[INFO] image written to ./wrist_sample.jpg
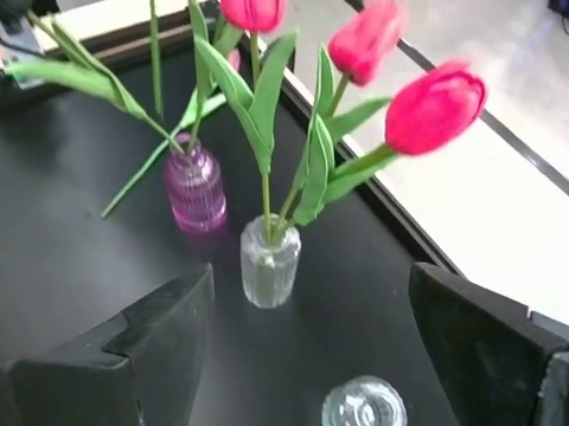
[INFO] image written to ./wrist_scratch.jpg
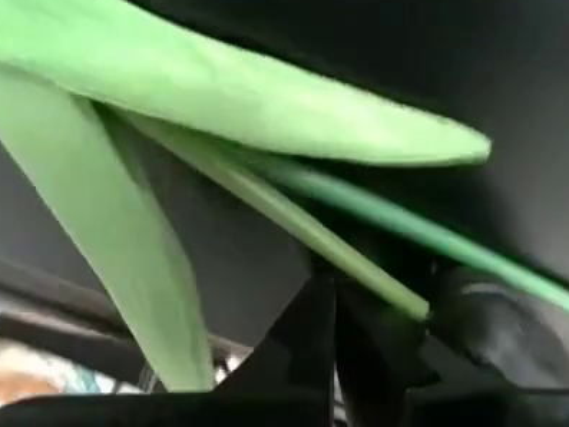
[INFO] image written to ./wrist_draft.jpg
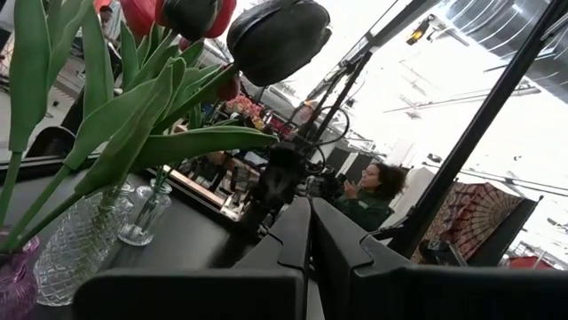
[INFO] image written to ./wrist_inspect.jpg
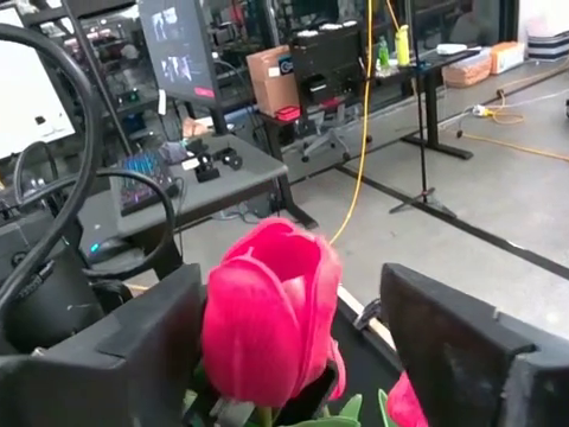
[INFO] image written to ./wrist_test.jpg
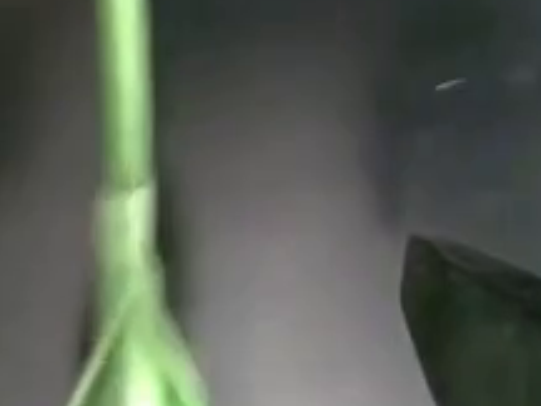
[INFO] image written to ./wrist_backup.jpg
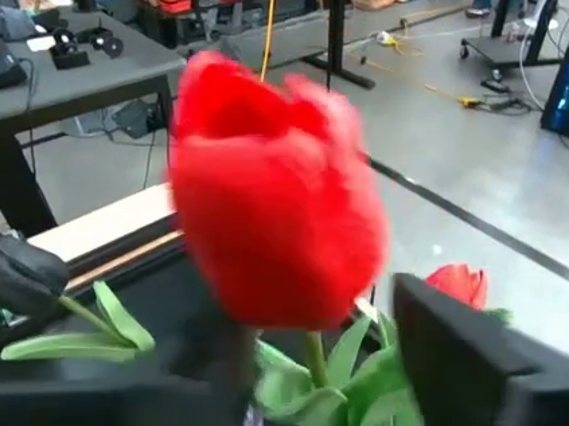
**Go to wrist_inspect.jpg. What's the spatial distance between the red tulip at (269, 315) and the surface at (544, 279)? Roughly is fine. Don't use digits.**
Two thousand one hundred forty-seven millimetres

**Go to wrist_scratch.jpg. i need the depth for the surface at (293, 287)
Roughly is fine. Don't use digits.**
One hundred twenty millimetres

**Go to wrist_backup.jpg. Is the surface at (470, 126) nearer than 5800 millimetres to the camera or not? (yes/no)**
Yes

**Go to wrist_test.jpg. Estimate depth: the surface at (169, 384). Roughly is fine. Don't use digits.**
One hundred twenty-eight millimetres

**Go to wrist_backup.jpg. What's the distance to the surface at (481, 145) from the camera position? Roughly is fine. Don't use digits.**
Two thousand five hundred seventeen millimetres

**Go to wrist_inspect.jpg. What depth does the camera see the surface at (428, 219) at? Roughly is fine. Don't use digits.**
Two thousand four hundred twenty-two millimetres

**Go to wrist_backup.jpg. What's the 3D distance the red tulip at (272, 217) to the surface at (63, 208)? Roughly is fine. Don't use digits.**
Two thousand three hundred eighteen millimetres

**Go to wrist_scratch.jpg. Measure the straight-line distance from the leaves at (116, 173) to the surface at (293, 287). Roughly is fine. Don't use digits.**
Fifty-four millimetres

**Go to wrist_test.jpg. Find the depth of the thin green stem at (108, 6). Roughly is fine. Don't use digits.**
One hundred nine millimetres

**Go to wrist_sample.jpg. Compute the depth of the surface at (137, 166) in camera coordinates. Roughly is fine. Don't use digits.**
Five hundred twelve millimetres

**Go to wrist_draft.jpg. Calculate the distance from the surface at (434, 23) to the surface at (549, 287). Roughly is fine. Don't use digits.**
Four thousand sixty-eight millimetres

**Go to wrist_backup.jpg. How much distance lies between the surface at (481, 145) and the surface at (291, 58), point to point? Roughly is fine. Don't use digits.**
One thousand seven hundred thirteen millimetres

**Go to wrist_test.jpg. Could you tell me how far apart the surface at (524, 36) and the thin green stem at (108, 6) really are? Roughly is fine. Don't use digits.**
Fifty-seven millimetres

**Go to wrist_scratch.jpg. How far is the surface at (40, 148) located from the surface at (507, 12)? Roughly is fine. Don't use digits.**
Eighty-one millimetres

